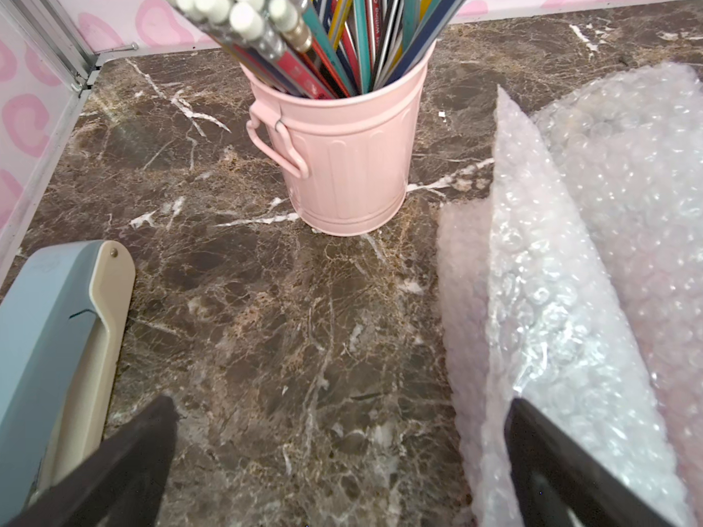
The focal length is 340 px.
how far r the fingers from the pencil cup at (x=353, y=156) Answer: Approx. 11.2 centimetres
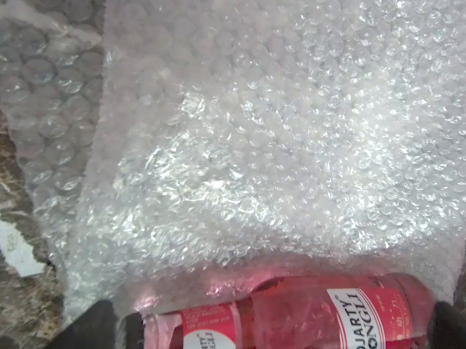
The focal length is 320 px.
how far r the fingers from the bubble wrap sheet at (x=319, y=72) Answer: Approx. 12.6 centimetres
